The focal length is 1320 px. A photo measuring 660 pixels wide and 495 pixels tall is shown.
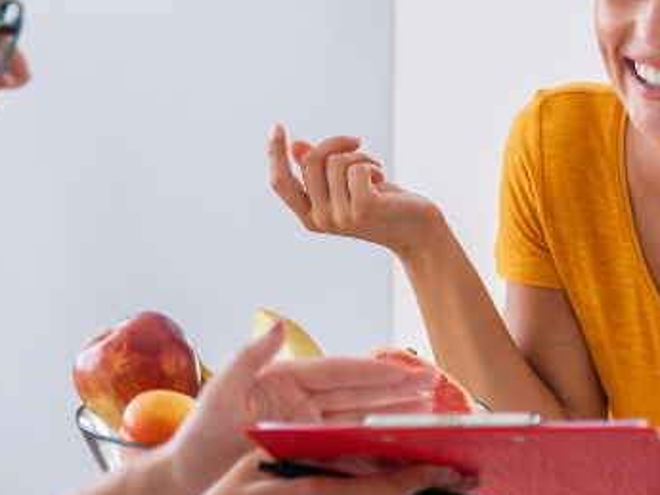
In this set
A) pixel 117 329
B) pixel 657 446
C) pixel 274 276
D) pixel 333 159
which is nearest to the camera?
pixel 657 446

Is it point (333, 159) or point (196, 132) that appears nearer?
point (333, 159)

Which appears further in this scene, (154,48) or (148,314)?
(154,48)

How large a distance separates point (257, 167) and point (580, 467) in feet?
5.29

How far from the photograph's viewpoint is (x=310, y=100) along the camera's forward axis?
7.33 feet

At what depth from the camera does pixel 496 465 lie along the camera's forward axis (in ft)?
2.44

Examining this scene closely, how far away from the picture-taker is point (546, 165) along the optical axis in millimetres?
1599

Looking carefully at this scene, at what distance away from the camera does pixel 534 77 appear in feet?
8.77

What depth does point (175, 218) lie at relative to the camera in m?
2.39

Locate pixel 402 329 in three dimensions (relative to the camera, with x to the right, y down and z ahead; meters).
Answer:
(0.13, 0.14, 2.28)

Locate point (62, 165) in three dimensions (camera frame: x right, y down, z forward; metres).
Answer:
(-0.50, -0.16, 2.50)

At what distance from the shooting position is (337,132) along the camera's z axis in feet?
7.34

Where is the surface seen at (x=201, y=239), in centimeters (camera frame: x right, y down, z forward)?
(-23, -1, 237)

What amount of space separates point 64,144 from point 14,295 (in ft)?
1.07

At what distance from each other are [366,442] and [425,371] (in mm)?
262

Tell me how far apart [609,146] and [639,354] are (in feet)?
0.85

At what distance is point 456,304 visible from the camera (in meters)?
1.50

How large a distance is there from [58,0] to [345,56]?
1.94 feet

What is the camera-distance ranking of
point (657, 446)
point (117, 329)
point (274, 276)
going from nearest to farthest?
point (657, 446) → point (117, 329) → point (274, 276)

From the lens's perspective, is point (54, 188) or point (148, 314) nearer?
point (148, 314)

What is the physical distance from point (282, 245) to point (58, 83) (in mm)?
547

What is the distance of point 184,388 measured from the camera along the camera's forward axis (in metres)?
1.10

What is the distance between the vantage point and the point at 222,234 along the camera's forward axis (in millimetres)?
2346
